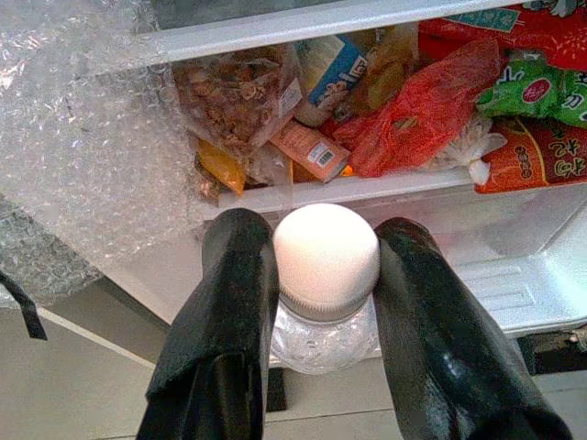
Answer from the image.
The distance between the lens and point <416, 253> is 7.8 centimetres.
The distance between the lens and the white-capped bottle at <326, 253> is 8.9 centimetres.
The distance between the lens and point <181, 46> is 28.3 centimetres.
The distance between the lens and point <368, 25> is 29.0 centimetres.
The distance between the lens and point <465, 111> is 39.6 centimetres.
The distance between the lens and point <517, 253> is 67.5 centimetres.
